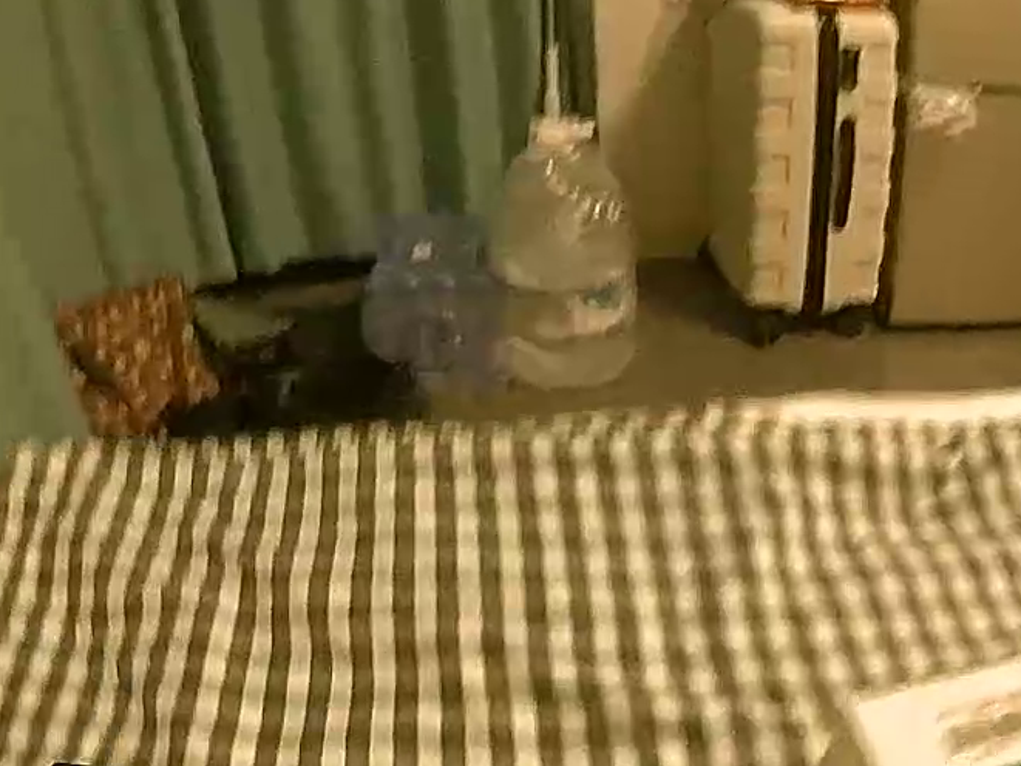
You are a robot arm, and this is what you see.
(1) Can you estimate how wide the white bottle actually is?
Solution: ~0.21 m
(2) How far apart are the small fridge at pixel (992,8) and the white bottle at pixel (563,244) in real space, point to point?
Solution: ~0.89 m
